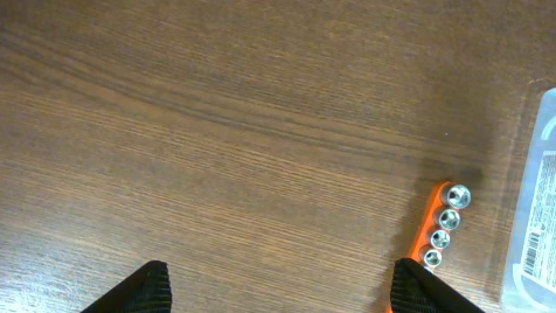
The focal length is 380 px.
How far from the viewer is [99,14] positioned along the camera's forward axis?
0.27 m

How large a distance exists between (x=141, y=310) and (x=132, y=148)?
211 millimetres

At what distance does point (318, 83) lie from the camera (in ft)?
0.88

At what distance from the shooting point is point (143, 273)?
8.5 cm

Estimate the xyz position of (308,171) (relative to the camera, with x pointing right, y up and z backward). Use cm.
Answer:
(2.2, -1.0, -26.9)

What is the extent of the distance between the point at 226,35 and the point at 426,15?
145mm

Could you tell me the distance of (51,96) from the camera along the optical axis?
0.27 metres

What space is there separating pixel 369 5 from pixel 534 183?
0.17 metres

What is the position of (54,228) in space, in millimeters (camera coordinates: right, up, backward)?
(-160, -51, -273)

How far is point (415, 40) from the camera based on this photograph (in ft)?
0.88

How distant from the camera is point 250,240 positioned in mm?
271

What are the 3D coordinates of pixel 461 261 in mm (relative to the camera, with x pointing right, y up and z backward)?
(131, -74, -268)

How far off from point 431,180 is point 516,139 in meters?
0.07

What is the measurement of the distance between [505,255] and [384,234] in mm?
87

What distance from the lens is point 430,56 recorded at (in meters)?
0.27

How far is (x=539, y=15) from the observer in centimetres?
26.5

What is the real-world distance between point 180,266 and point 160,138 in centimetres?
9.2

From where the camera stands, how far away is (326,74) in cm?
26.9
